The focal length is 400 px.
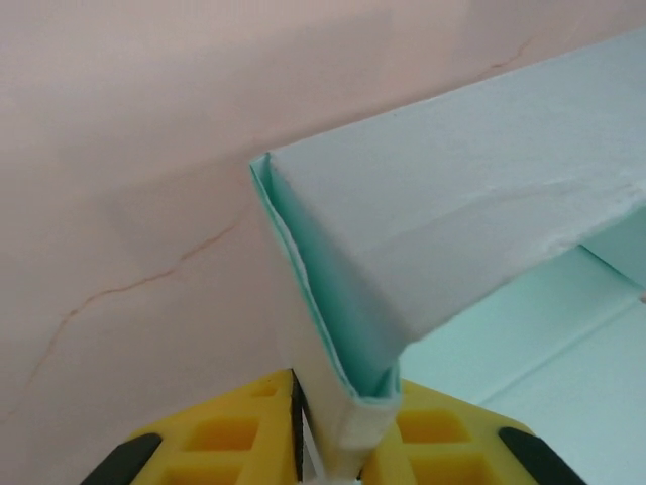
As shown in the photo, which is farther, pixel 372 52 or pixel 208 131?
pixel 372 52

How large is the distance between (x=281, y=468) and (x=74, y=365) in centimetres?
11.6

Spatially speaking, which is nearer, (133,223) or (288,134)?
(133,223)

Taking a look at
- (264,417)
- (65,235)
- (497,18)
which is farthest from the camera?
(497,18)

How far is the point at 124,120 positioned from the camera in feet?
0.633

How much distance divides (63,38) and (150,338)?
0.598ft

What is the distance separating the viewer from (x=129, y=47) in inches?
8.58

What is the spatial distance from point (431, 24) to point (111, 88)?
19.6 centimetres

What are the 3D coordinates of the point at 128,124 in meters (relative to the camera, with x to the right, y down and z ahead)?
(-0.095, -0.057, 0.192)

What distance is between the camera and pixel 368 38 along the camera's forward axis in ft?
0.790

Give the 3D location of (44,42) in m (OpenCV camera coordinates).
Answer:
(-0.152, -0.108, 0.214)

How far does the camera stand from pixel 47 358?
13.9cm

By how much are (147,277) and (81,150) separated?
0.076 metres

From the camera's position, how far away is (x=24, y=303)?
0.147 m

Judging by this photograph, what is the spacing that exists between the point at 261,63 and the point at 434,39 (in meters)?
0.110

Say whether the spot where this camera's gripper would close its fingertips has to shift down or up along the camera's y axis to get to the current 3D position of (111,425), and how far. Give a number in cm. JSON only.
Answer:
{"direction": "down", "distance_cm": 2.6}

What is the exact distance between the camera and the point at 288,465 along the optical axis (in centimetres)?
6.2

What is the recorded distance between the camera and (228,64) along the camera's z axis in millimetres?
219

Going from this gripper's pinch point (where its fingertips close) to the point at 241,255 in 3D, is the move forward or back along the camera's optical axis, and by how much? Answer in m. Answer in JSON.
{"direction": "forward", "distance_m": 0.071}

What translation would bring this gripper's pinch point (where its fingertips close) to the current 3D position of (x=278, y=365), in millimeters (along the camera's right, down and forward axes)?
(-18, 10, 51)

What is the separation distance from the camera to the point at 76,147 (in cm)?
18.3

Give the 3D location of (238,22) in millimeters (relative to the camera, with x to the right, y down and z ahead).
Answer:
(-51, -132, 237)

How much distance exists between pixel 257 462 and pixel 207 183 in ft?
0.472

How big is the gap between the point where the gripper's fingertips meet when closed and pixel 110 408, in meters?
0.086

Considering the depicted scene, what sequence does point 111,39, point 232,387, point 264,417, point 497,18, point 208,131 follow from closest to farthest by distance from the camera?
point 264,417 → point 232,387 → point 208,131 → point 111,39 → point 497,18

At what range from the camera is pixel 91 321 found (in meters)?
0.146

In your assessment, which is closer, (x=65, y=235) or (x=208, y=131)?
(x=65, y=235)
